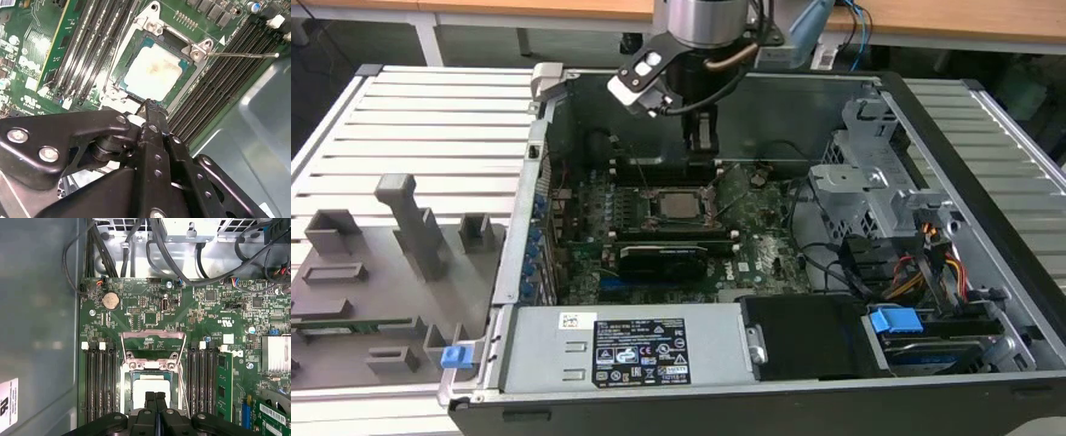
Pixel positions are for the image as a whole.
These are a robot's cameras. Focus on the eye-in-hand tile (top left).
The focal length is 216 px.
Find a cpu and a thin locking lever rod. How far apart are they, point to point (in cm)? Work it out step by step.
Cpu: pixel (153, 73), depth ~ 19.4 cm
Thin locking lever rod: pixel (240, 53), depth ~ 18.8 cm
Difference across the image ~ 7.8 cm
Depth difference = 19.4 - 18.8 = 0.6 cm
Distance = sqrt(difference across the image**2 + depth difference**2) = sqrt(7.8**2 + 0.6**2) = 7.8 cm
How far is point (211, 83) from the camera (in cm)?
20.8
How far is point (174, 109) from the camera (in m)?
0.222
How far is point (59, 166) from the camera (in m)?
0.068
